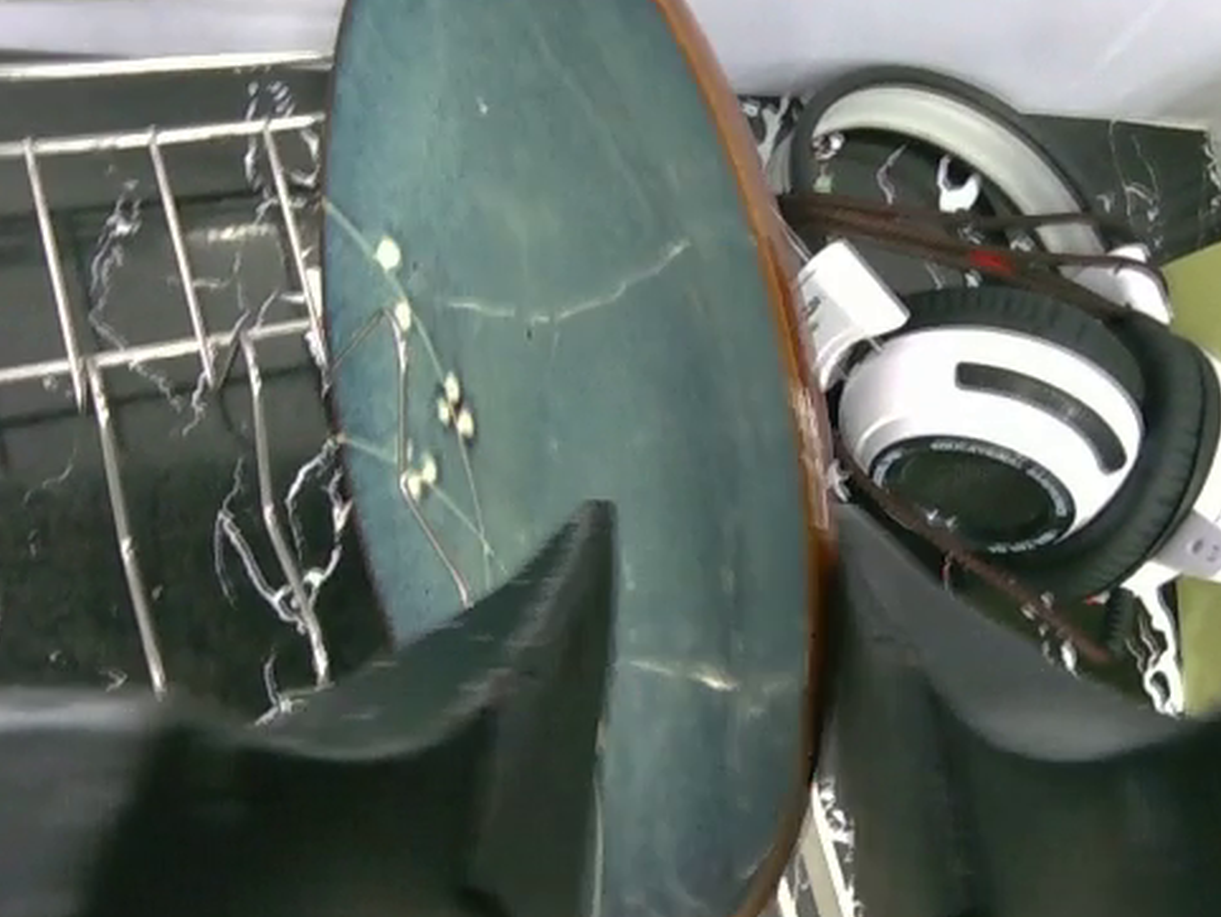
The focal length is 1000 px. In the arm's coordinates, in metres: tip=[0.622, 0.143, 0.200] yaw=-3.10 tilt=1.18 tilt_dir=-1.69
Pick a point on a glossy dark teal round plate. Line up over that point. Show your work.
Glossy dark teal round plate: pixel (540, 338)
Spot straight below the gripper: (715, 527)
Gap right in the image ≈ -0.022 m
Gap up in the image ≈ 0.037 m
Image right, in the arm's axes = (cos(yaw), sin(yaw)) = (cos(-3.10), sin(-3.10)) = (-0.999, -0.042)
Image up, in the arm's axes = (-sin(yaw), cos(yaw)) = (0.042, -0.999)
Move = gap right × image right + gap up × image up = -0.022 × (-0.999, -0.042) + 0.037 × (0.042, -0.999) = (0.024, -0.036) m
New position = tip + move = (0.622, 0.143) + (0.024, -0.036) = (0.646, 0.107) m
Distance to move = √(0.024² + (-0.036)²) = 0.043 m
Lined up before moving (within 0.02 m)? 0.043 ≥ 0.02, so no
